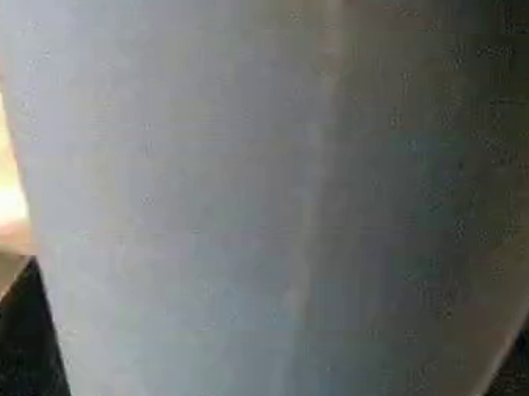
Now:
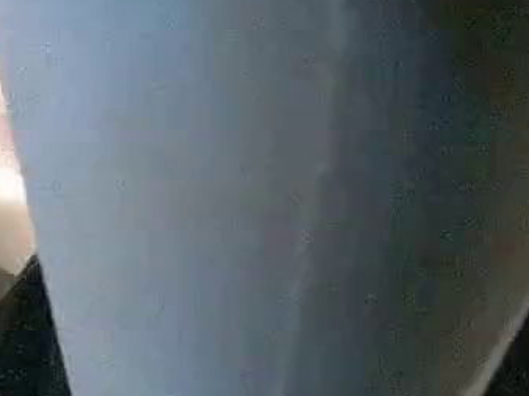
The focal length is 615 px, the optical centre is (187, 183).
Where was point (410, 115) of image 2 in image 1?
on the gripper
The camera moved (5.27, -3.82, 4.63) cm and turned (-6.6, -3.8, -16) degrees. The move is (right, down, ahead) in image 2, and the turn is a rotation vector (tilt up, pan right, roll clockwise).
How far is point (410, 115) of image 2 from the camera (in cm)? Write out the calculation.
Same point in image 1: it moves with the camera, so can't triangulate
Depth by eye ≈ 4.2 cm
